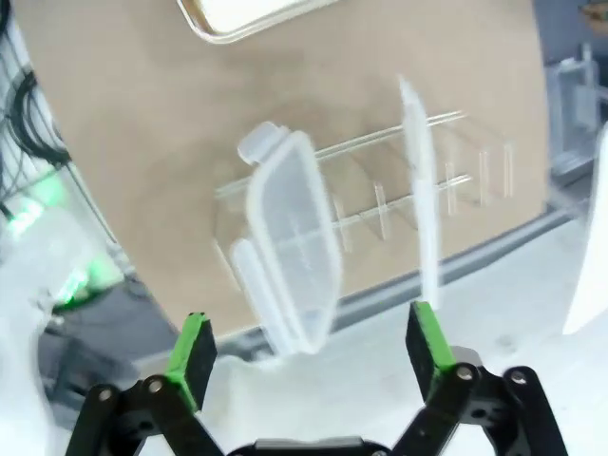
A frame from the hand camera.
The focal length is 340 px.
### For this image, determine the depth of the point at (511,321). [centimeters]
It's about 142.3 centimeters away.

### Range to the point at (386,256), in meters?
Close to 0.455 meters.

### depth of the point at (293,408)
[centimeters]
The point at (293,408) sits about 144.2 centimeters away.

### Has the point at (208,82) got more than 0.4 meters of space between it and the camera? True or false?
false

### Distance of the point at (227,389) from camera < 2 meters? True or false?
true

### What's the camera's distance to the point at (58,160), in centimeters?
It's 43.9 centimeters away.

